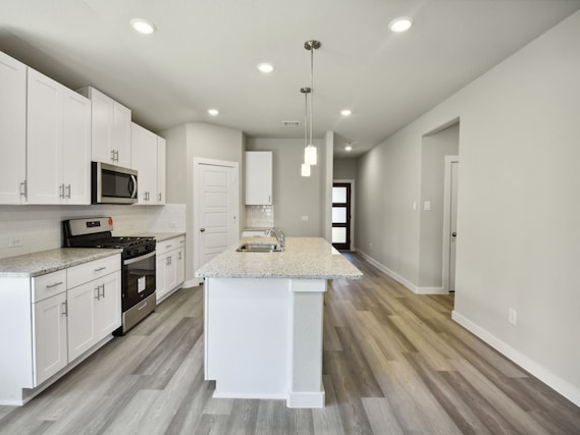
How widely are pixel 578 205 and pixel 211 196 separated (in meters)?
4.11

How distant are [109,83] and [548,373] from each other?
4518 millimetres

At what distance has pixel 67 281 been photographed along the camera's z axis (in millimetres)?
2004

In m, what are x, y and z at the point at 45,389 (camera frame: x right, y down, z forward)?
(-1.70, 1.19, 1.90)

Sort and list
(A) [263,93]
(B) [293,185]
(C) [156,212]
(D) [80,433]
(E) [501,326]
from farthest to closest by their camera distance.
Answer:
1. (B) [293,185]
2. (C) [156,212]
3. (A) [263,93]
4. (E) [501,326]
5. (D) [80,433]

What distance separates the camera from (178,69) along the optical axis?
2670 millimetres

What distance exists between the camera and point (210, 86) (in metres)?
3.04

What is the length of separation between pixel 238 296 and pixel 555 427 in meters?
2.04

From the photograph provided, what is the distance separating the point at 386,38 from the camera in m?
2.16

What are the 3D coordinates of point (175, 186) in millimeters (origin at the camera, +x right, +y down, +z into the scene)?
(-1765, -473, 4255)

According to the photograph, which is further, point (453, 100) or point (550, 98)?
point (453, 100)

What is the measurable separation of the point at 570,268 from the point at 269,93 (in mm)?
3084

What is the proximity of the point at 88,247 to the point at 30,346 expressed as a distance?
1153mm

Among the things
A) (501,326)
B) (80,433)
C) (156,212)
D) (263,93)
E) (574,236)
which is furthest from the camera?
(156,212)

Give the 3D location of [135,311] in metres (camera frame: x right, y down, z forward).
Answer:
(-1.62, 0.97, 2.87)

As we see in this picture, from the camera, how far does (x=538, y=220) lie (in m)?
2.19

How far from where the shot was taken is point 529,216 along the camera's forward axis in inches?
89.6

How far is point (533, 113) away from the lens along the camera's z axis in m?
2.25

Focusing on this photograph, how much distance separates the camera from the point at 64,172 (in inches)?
92.5

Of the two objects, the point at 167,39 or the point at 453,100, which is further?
the point at 453,100

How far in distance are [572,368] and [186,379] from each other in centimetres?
268

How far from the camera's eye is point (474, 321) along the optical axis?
291 cm

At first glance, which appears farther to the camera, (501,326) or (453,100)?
(453,100)
